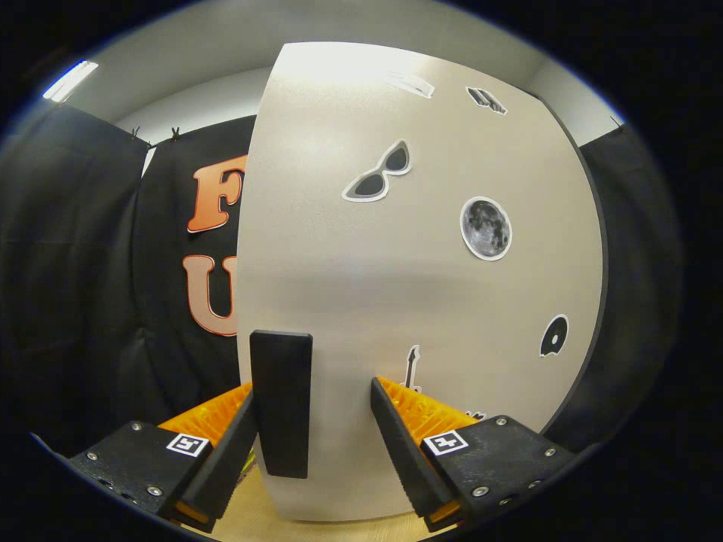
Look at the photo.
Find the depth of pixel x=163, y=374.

The camera is 663 mm from pixel x=163, y=374.

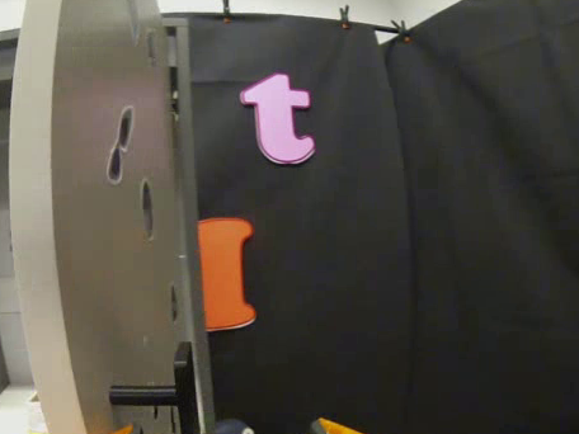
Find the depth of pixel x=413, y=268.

The camera is 1163 mm from pixel x=413, y=268.

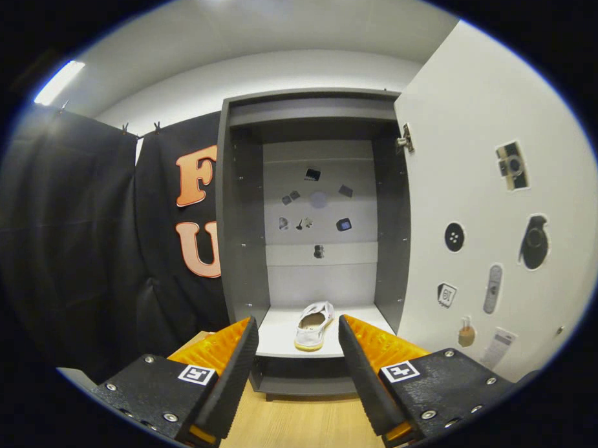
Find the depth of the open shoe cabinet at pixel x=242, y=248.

The camera is 458 mm from the open shoe cabinet at pixel x=242, y=248.

